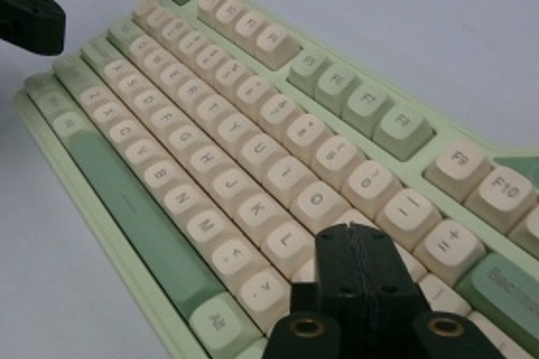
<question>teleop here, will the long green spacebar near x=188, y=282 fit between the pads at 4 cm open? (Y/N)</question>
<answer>Y.</answer>
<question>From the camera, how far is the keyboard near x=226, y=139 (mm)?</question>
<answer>186 mm.</answer>
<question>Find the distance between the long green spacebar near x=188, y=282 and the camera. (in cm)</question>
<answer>15.4 cm.</answer>
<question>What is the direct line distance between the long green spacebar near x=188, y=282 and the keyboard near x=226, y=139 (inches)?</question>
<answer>2.7 in.</answer>
